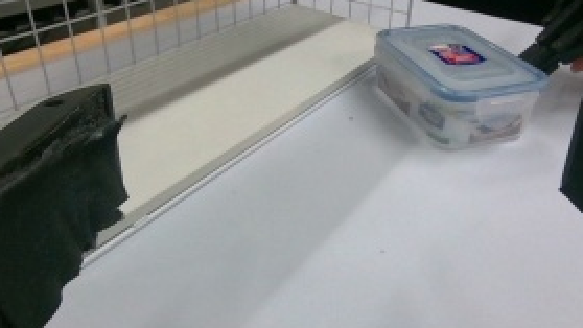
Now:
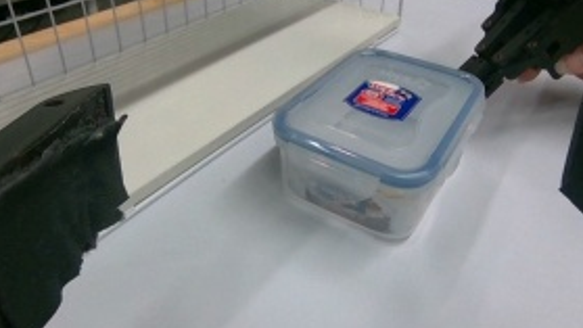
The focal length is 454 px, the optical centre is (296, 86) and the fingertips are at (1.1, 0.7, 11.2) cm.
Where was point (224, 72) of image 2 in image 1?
[235, 85]
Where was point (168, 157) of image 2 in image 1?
[180, 168]
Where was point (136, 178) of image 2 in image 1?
[149, 188]
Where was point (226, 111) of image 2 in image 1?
[237, 124]
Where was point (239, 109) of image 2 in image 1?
[249, 123]
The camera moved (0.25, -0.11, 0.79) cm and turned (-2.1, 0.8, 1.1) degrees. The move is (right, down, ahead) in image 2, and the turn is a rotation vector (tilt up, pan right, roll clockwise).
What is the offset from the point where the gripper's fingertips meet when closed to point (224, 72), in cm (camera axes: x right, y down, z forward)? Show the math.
In image 1: (235, 85)
Lens distortion: small
Corrected for the turn = (235, 85) rotated by (2.1, -0.8, -1.1) degrees = (228, 70)
Shift in x = 228 - 224 = 4 px, too small to triangulate
Depth by eye ≈ 36.6 cm
Right of the camera = (x - centre x) · depth / focal length = (224 - 296) · 36.6 / 454 = -5.8 cm
Down from the camera = (y - centre y) · depth / focal length = (72 - 86) · 36.6 / 454 = -1.1 cm
Offset = (right, down, depth) - fingertips = (-5.8, -1.1, 36.6) - (1.1, 0.7, 11.2) = (-6.9, -1.8, 25.4) cm
Would closing now pinch that exact spot? no
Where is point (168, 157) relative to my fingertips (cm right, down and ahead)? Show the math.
In image 1: (180, 168)
Lens distortion: small
Corrected for the turn = (180, 168) rotated by (2.1, -0.8, -1.1) degrees = (175, 153)
Shift in x = 175 - 168 = 7 px, too small to triangulate
Depth by eye ≈ 27.1 cm
Right of the camera = (x - centre x) · depth / focal length = (168 - 296) · 27.1 / 454 = -7.6 cm
Down from the camera = (y - centre y) · depth / focal length = (157 - 86) · 27.1 / 454 = 4.2 cm
Offset = (right, down, depth) - fingertips = (-7.6, 4.2, 27.1) - (1.1, 0.7, 11.2) = (-8.7, 3.5, 15.9) cm
Would closing now pinch that exact spot? no
